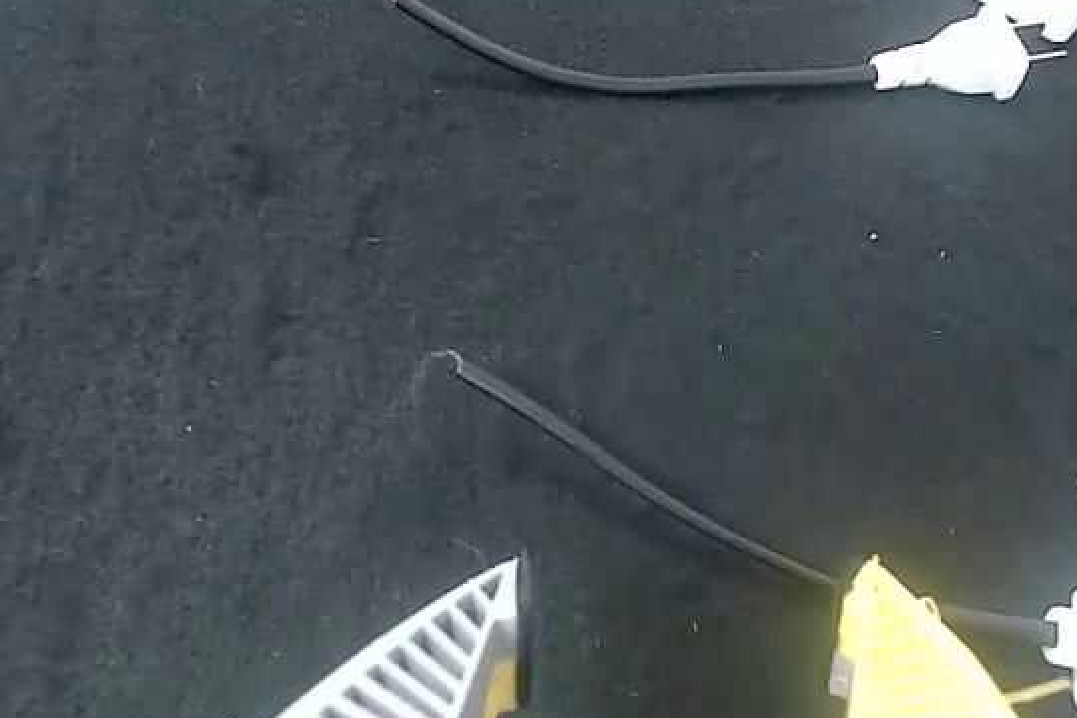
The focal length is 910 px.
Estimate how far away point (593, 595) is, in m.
0.181
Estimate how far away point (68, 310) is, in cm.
19.7
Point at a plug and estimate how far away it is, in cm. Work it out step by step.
Position in the image: (978, 56)
Edge pixels: (951, 24), (981, 93)
Apparent size = sqrt((981 - 951)^2 + (93 - 24)^2) = 75 px
Real size: about 2.0 cm
Distance = focal length * real size / apparent size = 910 * 2.0 / 75 = 24.3 cm
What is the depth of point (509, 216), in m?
0.219
